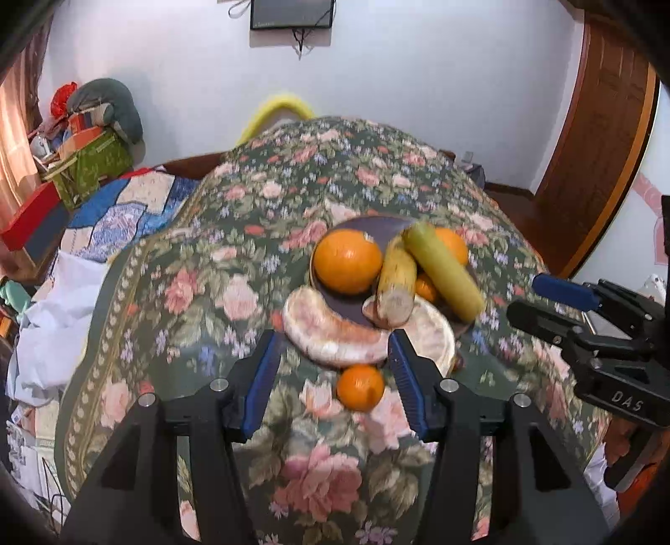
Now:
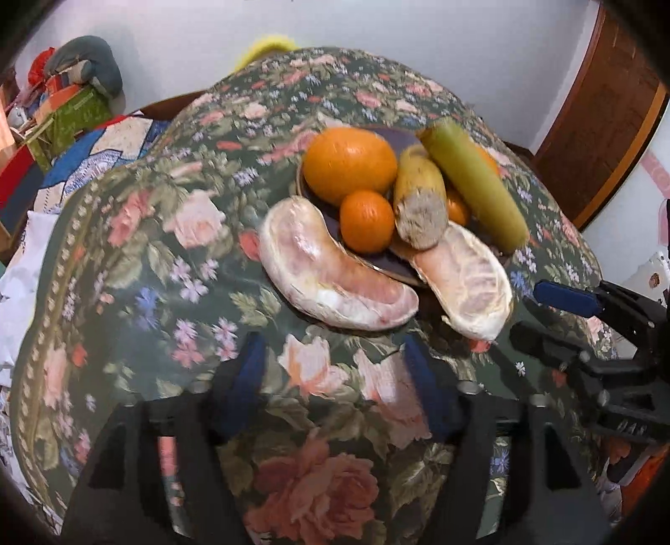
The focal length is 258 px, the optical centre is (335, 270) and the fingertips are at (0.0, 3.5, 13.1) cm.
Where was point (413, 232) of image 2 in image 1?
[388, 314]
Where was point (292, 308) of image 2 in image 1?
[307, 358]
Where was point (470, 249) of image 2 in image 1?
[430, 321]
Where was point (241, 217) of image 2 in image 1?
[270, 299]
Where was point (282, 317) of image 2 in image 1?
[301, 368]
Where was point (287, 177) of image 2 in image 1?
[302, 267]
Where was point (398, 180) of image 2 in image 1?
[381, 273]
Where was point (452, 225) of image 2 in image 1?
[420, 303]
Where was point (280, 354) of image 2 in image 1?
[300, 392]
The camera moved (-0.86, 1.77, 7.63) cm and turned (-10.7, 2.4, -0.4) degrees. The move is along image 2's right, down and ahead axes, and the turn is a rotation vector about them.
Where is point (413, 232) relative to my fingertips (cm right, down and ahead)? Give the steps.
Same point in image 1: (388, 314)
Lens distortion: small
Without the rotation = (388, 314) rotated by (10.7, -2.4, 0.4) degrees = (376, 266)
Disparity in x = 376 - 413 = -37 px
Pixels from centre = 376 - 335 = 41 px
Depth = (focal length * move right - pixels from centre * move ahead) / disparity = (258 * (-0.86) - 41 * 7.63) / (-37) = (-221.88 - 312.83) / (-37) = -534.71 / (-37) = 14.5 cm
Right of the camera = (x - centre x) * depth / focal length = (413 - 335) * 14.5 / 258 = 4.4 cm
Down from the camera = (y - centre y) * depth / focal length = (232 - 270) * 14.5 / 258 = -2.1 cm
From the fingertips = (right, down, depth) - fingertips = (4.4, -2.1, 14.5) - (0.0, 3.5, 13.1) = (4.4, -5.6, 1.4) cm
Between the fingers? no
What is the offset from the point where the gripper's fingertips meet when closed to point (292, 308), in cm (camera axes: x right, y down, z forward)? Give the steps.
Same point in image 1: (307, 358)
Lens distortion: small
Without the rotation = (307, 358) rotated by (10.7, -2.4, 0.4) degrees = (297, 307)
Disparity in x = 297 - 292 = 5 px, too small to triangulate
Estimated depth ~ 14.2 cm
Right of the camera = (x - centre x) * depth / focal length = (292 - 335) * 14.2 / 258 = -2.4 cm
Down from the camera = (y - centre y) * depth / focal length = (308 - 270) * 14.2 / 258 = 2.1 cm
From the fingertips = (right, down, depth) - fingertips = (-2.4, 2.1, 14.2) - (0.0, 3.5, 13.1) = (-2.4, -1.4, 1.1) cm
Between the fingers? maybe
